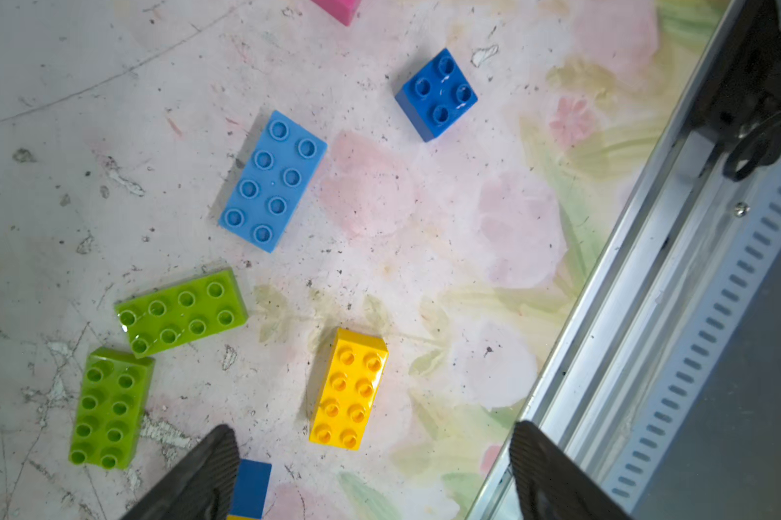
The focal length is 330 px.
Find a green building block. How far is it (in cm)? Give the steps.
Pixel: (117, 379)
Edges: (98, 465), (123, 352)
Apparent size = √((123 - 98)² + (465 - 352)²) = 116 px
Physical size ≈ 6.4 cm
Distance = focal length × physical size / apparent size = 330 × 6.4 / 116 = 18.2 cm
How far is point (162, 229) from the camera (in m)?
0.189
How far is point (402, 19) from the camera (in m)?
0.189
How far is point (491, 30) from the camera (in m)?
0.197
